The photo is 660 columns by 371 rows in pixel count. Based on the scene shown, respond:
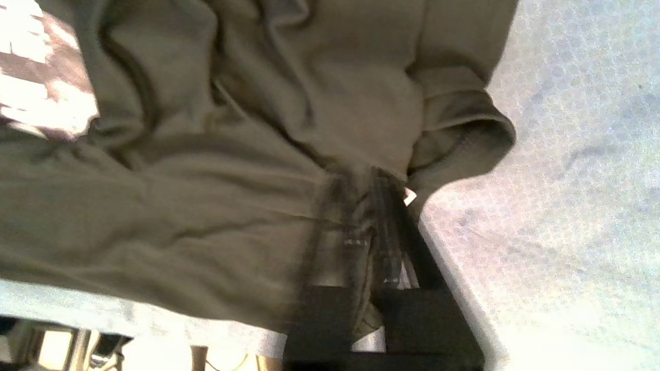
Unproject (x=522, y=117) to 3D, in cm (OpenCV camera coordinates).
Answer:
(12.0, -4.3, 22.3)

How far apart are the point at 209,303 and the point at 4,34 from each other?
6.83 inches

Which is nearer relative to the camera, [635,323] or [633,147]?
[633,147]

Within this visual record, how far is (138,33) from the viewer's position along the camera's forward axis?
0.498 ft

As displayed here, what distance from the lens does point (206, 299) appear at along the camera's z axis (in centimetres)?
22.1

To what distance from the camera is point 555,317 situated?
12.39 inches

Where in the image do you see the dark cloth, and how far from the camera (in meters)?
[192,213], 0.201 meters

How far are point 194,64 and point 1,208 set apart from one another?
0.473 feet

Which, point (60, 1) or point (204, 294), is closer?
point (60, 1)

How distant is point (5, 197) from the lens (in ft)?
0.652

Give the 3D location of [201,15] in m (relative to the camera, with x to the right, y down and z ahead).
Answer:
(-0.056, -0.073, 0.154)

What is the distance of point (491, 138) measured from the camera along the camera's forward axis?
0.583 feet

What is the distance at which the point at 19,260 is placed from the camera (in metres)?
0.201

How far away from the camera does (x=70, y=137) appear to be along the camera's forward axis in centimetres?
19.5

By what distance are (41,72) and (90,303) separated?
0.519 feet

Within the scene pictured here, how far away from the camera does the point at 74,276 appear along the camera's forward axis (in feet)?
0.679

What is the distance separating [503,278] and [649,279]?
5.09 inches

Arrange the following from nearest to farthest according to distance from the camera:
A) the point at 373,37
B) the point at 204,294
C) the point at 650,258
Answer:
the point at 373,37, the point at 204,294, the point at 650,258
